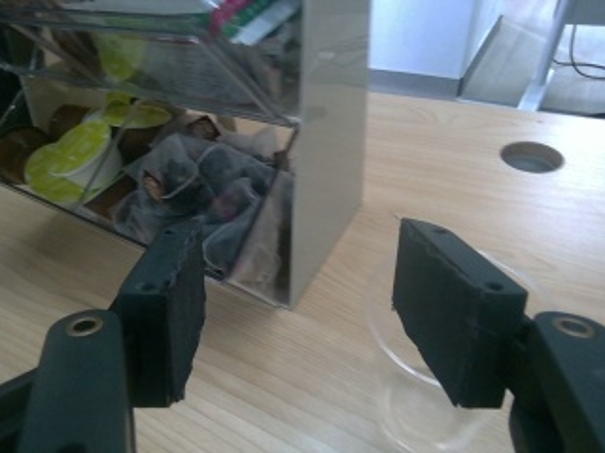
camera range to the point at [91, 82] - 284 millimeters
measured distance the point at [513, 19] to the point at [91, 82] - 2604 millimeters
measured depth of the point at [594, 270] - 292 millimeters
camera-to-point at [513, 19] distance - 2311 millimeters
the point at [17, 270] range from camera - 324 millimeters
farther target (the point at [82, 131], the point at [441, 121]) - The point at [441, 121]
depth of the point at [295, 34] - 198 millimeters
